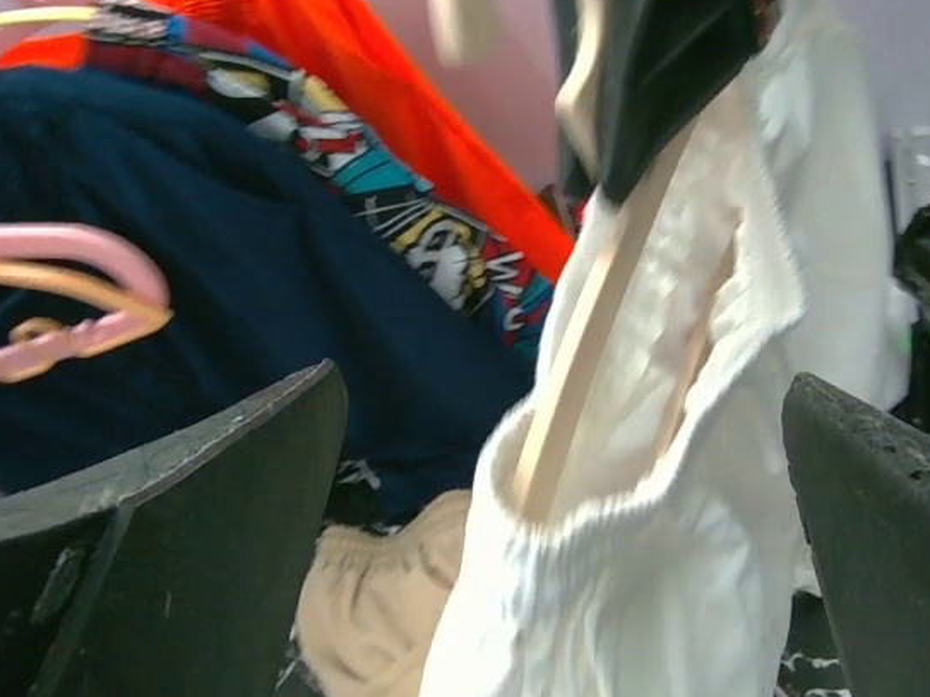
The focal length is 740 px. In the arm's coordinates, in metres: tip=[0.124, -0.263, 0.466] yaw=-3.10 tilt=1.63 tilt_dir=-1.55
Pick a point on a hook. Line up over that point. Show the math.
Hook: pixel (473, 36)
Where the gripper would land: (716, 674)
Gap right in the picture: about -0.009 m
Gap up in the picture: about 0.076 m
Picture right, in the arm's axes = (cos(yaw), sin(yaw)) = (cos(-3.10), sin(-3.10)) = (-0.999, -0.042)
Picture up, in the arm's axes = (-sin(yaw), cos(yaw)) = (0.042, -0.999)
Move = gap right * picture right + gap up * picture up = -0.009 * (-0.999, -0.042) + 0.076 * (0.042, -0.999) = (0.012, -0.076) m
New position = tip + move = (0.124, -0.263) + (0.012, -0.076) = (0.136, -0.339) m
Distance to move = sqrt(0.012^2 + (-0.076)^2) = 0.077 m
Already lined up (within 0.02 m)? 0.077 >= 0.02, so no
